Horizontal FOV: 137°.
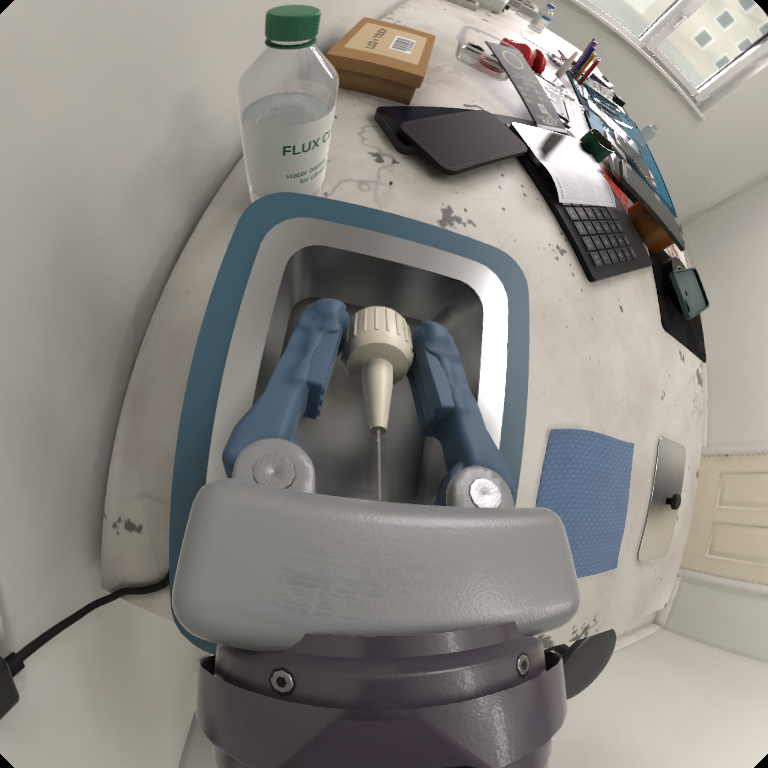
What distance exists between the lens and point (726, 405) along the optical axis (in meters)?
1.284

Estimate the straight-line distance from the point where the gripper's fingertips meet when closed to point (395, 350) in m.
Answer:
0.021

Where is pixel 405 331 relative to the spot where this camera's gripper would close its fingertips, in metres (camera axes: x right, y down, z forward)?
(0.010, 0.000, -0.012)

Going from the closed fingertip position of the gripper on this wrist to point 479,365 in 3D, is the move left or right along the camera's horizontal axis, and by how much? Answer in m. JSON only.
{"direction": "right", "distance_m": 0.040}

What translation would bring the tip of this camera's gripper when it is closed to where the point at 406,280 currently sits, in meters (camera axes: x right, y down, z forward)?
(0.012, -0.026, 0.011)

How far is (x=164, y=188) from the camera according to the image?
0.543ft

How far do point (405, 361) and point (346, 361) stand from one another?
20 mm

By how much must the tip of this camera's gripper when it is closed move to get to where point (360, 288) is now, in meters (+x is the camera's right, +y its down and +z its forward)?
(-0.008, -0.026, 0.025)

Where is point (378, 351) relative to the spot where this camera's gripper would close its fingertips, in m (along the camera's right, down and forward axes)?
(0.001, 0.008, -0.019)

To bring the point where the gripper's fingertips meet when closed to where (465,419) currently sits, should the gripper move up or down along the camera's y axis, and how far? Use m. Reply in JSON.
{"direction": "down", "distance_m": 0.029}

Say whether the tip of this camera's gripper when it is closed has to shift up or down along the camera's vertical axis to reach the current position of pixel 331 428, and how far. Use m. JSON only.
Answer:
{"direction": "down", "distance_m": 0.040}

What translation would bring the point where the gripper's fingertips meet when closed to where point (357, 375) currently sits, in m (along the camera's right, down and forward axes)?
(-0.006, 0.016, -0.012)

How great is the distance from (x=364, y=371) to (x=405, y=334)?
19mm

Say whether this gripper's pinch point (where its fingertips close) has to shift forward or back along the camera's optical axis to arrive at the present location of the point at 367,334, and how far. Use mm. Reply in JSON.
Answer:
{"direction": "back", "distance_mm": 19}

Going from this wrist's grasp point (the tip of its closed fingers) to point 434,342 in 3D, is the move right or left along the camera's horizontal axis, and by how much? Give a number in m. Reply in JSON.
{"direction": "right", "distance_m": 0.020}

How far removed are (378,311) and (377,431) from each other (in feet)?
0.145

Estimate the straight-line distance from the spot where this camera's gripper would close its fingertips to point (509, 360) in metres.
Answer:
0.056

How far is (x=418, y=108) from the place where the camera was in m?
0.270

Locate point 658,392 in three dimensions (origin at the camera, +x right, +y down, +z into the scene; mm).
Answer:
(360, 11, 314)

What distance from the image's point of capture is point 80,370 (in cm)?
14.1
